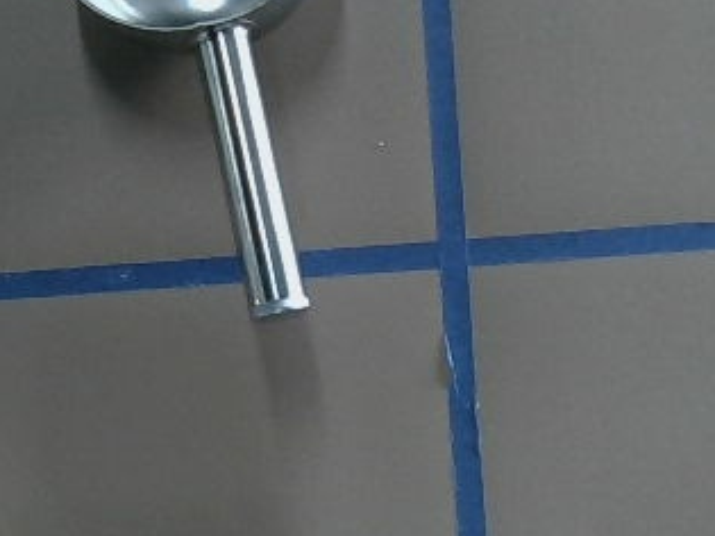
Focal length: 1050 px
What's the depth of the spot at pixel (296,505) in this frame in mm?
The spot at pixel (296,505) lies at roughly 371 millimetres from the camera.
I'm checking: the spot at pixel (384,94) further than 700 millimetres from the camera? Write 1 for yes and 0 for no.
0
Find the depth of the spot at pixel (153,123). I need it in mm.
Measured from the camera, the spot at pixel (153,123) is 379 millimetres away.
